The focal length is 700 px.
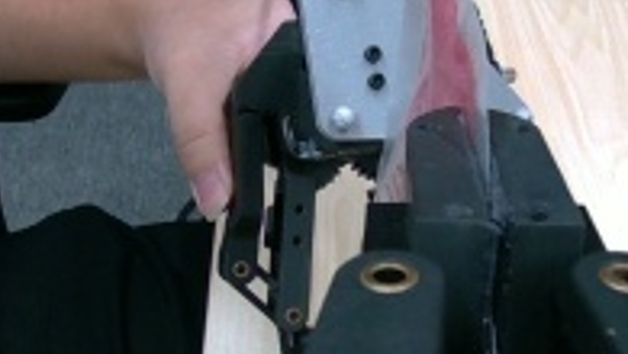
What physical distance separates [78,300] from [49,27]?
19.2 cm

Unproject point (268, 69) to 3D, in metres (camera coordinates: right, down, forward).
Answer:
(-0.013, -0.033, 0.216)

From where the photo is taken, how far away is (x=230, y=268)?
22.9 cm

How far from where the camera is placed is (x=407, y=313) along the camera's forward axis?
0.068 m

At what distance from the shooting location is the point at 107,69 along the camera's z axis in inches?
12.69

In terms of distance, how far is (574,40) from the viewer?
47.5 cm

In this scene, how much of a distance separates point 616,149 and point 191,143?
29.1 cm

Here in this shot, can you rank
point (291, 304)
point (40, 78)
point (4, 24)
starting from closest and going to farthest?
point (291, 304)
point (4, 24)
point (40, 78)

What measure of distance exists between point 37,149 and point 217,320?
0.969 meters

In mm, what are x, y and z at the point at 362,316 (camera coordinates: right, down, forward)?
(5, 13, 68)

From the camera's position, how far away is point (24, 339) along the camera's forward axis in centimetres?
43.2

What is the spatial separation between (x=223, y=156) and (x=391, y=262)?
165 mm

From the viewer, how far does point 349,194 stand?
0.411 metres

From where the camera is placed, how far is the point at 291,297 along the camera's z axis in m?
0.228

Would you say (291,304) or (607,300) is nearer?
(607,300)

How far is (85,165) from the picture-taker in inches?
47.94

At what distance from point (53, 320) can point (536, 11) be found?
0.380 metres

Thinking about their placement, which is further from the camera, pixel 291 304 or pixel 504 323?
pixel 291 304

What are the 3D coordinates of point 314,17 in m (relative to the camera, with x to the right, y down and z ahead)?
(0.000, -0.043, 0.186)

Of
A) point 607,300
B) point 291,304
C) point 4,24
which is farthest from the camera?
point 4,24

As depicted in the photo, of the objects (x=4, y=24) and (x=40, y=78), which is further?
(x=40, y=78)

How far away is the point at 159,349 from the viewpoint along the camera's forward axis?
437mm

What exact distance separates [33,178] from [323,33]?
3.672ft
